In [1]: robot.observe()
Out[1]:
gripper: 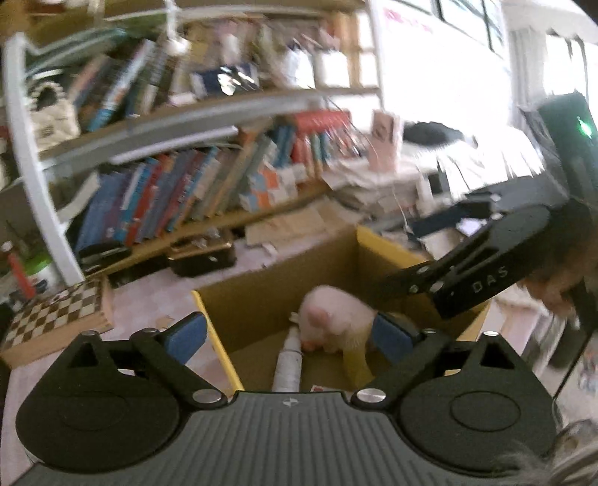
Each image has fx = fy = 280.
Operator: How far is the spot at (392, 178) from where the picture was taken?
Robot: Roughly 64.8 cm.
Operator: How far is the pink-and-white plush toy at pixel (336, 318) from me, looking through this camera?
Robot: Roughly 30.4 cm.
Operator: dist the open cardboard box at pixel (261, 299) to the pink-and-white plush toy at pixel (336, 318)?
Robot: Roughly 9.7 cm.
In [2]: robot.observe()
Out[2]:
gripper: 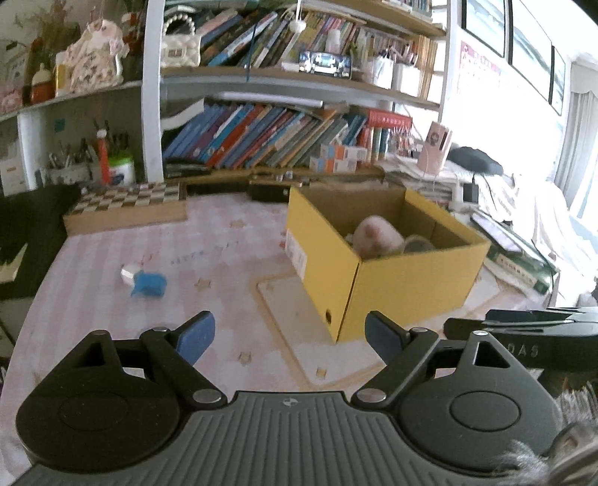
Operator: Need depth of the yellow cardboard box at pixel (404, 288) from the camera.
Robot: Roughly 29.7 cm.
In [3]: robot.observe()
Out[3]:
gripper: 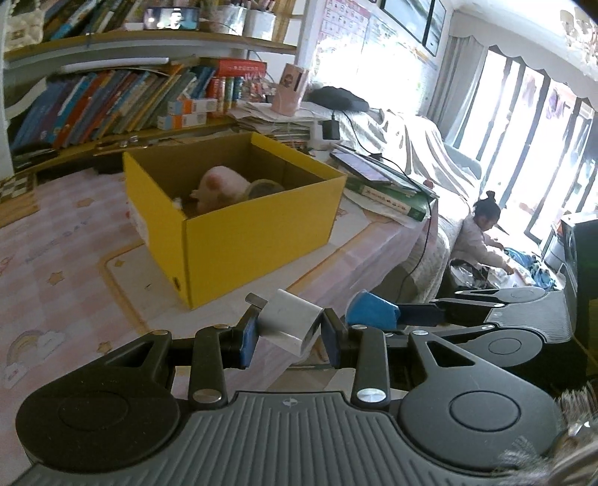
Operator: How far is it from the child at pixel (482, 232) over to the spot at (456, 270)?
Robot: Roughly 61.1 cm.
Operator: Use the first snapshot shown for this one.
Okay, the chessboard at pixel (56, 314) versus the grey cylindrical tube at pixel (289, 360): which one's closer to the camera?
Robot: The grey cylindrical tube.
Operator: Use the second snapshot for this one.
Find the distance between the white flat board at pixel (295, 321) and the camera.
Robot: Roughly 34.7 cm.
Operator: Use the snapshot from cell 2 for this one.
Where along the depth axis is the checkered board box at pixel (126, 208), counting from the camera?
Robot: Roughly 49.8 cm.
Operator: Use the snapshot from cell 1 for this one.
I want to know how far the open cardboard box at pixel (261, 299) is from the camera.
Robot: Roughly 34.3 cm.
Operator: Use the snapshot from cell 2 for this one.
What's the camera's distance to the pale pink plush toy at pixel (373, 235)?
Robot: Roughly 42.6 cm.
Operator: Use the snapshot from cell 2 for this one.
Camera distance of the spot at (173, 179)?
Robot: Roughly 66.6 cm.
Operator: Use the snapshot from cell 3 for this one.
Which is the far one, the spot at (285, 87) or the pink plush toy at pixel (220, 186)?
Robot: The spot at (285, 87).
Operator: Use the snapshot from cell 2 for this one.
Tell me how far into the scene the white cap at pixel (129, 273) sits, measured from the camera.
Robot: Roughly 35.6 cm.
